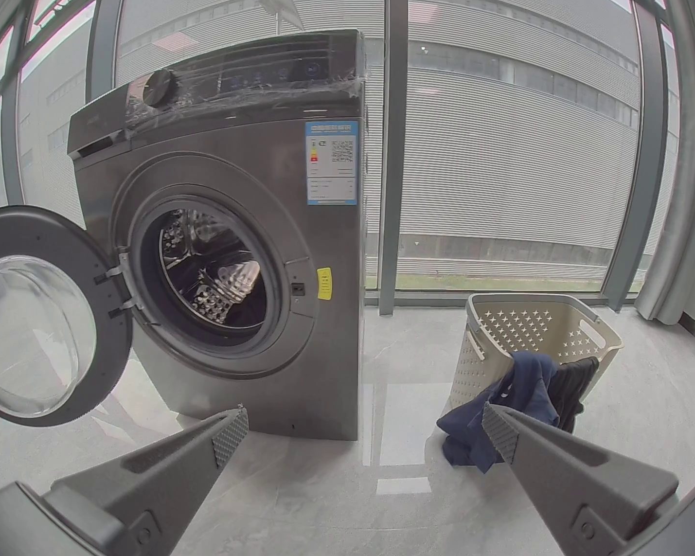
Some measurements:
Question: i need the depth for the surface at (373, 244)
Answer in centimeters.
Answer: 112.6

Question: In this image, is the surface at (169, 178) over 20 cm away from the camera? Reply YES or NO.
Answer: YES.

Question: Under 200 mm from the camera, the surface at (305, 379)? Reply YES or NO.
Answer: NO.

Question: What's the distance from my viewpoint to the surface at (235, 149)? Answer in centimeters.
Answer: 31.6

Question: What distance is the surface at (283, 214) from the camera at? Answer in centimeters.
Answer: 35.5

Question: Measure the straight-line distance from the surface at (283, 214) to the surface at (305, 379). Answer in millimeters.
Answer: 331

